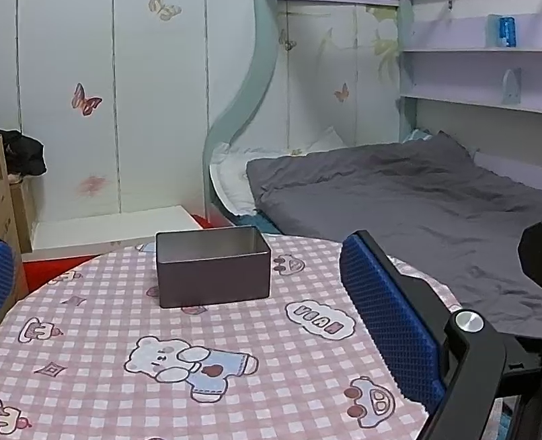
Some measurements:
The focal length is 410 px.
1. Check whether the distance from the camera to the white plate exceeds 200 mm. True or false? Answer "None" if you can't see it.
None
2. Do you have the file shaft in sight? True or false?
false
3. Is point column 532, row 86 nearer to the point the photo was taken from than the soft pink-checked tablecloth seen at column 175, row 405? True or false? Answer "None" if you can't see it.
false
